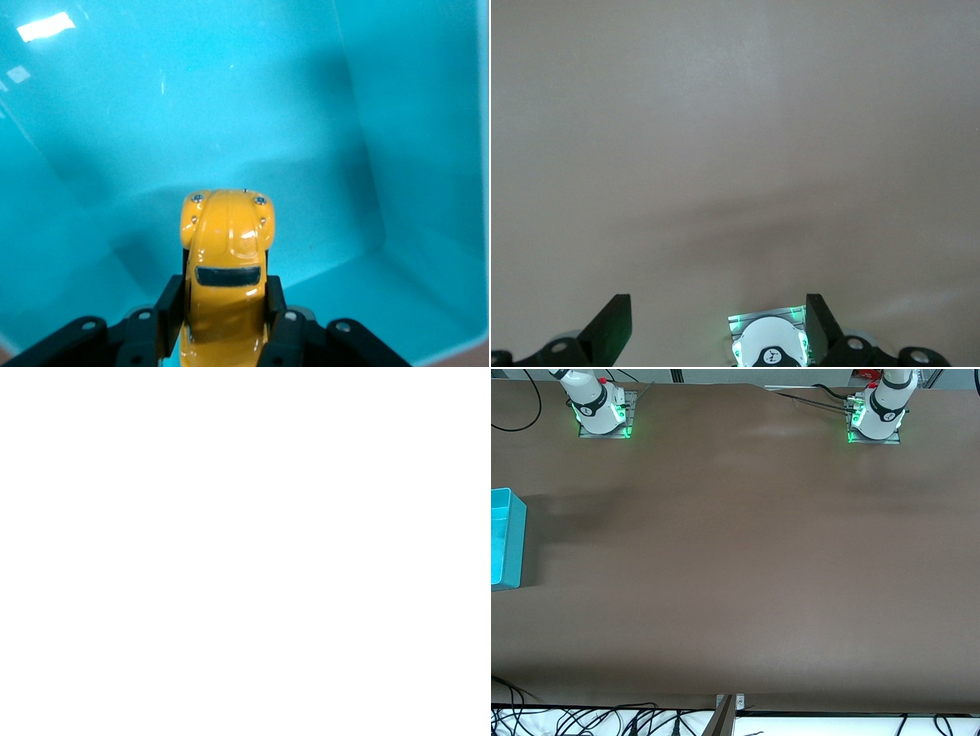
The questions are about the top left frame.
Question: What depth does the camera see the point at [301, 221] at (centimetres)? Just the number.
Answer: 26

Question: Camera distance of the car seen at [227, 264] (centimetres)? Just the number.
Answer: 14

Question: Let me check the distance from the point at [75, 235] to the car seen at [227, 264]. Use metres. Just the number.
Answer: 0.13

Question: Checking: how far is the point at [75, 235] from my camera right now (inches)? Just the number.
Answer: 8

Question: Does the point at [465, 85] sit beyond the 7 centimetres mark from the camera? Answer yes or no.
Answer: Yes.

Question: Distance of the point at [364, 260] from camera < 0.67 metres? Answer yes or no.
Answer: Yes.

